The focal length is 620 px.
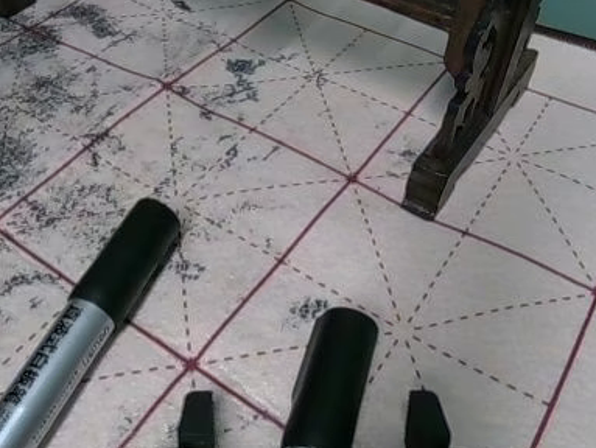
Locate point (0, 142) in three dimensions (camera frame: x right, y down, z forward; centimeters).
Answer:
(-12.7, -3.5, 25.8)

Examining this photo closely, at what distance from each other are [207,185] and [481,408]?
130 millimetres

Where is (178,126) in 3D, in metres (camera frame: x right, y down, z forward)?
(-0.053, -0.043, 0.267)

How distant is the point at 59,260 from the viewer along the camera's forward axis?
22.0cm

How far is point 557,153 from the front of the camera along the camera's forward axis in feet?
0.85

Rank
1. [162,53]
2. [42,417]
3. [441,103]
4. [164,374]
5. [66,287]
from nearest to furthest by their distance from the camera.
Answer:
[42,417] → [164,374] → [66,287] → [441,103] → [162,53]

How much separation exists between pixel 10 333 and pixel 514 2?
199mm

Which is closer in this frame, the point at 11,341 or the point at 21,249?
the point at 11,341

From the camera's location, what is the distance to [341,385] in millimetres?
176

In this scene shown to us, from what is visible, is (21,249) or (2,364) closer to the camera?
(2,364)

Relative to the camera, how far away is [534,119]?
0.27m

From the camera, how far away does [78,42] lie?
30.9 cm

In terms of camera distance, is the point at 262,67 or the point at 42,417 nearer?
the point at 42,417

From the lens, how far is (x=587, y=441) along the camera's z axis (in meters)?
0.18

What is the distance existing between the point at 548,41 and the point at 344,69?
106mm

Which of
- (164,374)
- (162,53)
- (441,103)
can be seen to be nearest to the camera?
(164,374)

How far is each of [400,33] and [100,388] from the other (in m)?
0.23

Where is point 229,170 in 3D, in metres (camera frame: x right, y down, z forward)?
(-0.028, -0.022, 0.251)

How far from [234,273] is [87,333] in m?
0.06

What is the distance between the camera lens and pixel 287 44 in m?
0.31

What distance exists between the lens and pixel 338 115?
10.80 inches

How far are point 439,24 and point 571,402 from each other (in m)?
0.14

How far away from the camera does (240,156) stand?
0.26 metres
